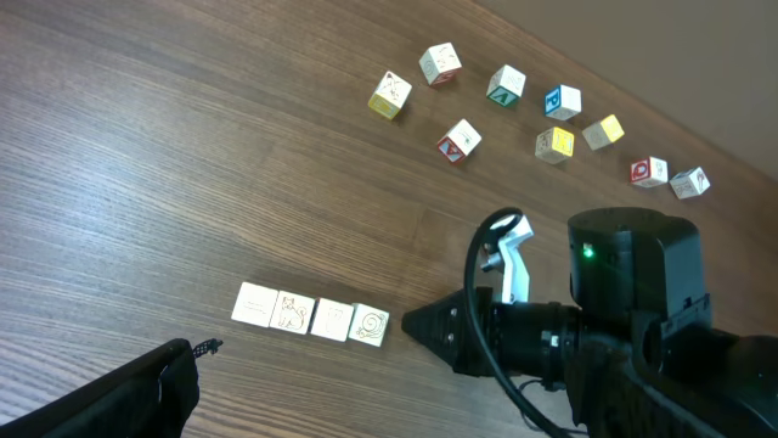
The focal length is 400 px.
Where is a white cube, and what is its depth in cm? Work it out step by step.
Location: (439, 61)
Edge pixels: (432, 46), (447, 81)
Apparent size = √((447 − 432)² + (81 − 46)²) = 38 px
Actual size ≈ 4.0 cm
Distance from the camera = focal length × actual size / apparent size = 400 × 4.0 / 38 = 42.1 cm
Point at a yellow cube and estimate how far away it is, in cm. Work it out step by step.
Location: (554, 141)
Edge pixels: (554, 127), (554, 163)
Apparent size = 163 − 127 = 36 px
Actual size ≈ 4.3 cm
Distance from the camera = focal length × actual size / apparent size = 400 × 4.3 / 36 = 47.8 cm
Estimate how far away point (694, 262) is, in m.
0.229
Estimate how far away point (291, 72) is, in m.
0.391
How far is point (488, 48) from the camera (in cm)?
48.3
